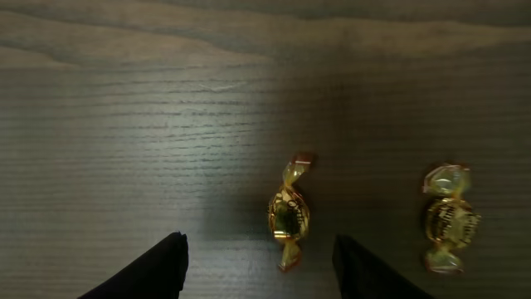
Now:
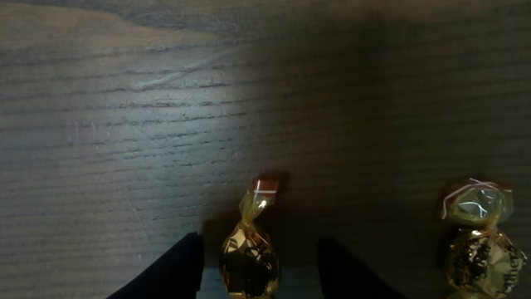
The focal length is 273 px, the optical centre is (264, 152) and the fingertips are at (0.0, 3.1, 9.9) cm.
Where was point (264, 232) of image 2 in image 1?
[299, 193]
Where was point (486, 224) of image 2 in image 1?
[453, 194]
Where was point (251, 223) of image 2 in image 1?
[291, 185]
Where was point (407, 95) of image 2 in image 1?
[400, 104]
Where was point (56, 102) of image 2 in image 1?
[160, 97]
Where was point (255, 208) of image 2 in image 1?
[294, 174]
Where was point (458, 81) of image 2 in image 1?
[434, 97]
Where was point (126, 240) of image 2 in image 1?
[196, 198]
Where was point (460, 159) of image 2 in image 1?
[436, 150]
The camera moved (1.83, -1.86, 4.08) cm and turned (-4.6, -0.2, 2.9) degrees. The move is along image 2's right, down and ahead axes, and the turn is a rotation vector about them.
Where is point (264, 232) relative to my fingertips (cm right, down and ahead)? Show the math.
Match in image 1: (299, 193)
Lens distortion: small
Without the rotation = (299, 193) rotated by (4.6, 0.2, -2.9) degrees = (301, 169)
Parallax in y = 169 − 232 = -63 px
Pixels from centre = 169 − 152 = 17 px
Depth = (focal length × move down − pixels from centre × move ahead) / parallax = (273 × (-1.86) − 17 × 4.08) / (-63) = (-507.78 − 69.36) / (-63) = -577.14 / (-63) = 9.2 cm
Right of the camera = (x − centre x) × depth / focal length = (264 − 264) × 9.2 / 273 = 0.0 cm
Down from the camera = (y − centre y) × depth / focal length = (232 − 152) × 9.2 / 273 = 2.7 cm
From the fingertips = (right, down, depth) − fingertips = (0.0, 2.7, 9.2) − (0.0, 3.1, 9.9) = (0.0, -0.4, -0.7) cm
Is that point where the fingertips would close? yes
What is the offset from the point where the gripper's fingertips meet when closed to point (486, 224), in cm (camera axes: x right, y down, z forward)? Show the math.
Match in image 1: (453, 194)
Lens distortion: small
Without the rotation = (453, 194) rotated by (4.6, 0.2, -2.9) degrees = (454, 162)
Parallax in y = 162 − 224 = -62 px
Pixels from centre = 162 − 152 = 10 px
Depth = (focal length × move down − pixels from centre × move ahead) / parallax = (273 × (-1.86) − 10 × 4.08) / (-62) = (-507.78 − 40.8) / (-62) = -548.58 / (-62) = 8.8 cm
Right of the camera = (x − centre x) × depth / focal length = (486 − 264) × 8.8 / 273 = 7.2 cm
Down from the camera = (y − centre y) × depth / focal length = (224 − 152) × 8.8 / 273 = 2.3 cm
From the fingertips = (right, down, depth) − fingertips = (7.2, 2.3, 8.8) − (0.0, 3.1, 9.9) = (7.2, -0.8, -1.1) cm
Is that point where the fingertips would close? no
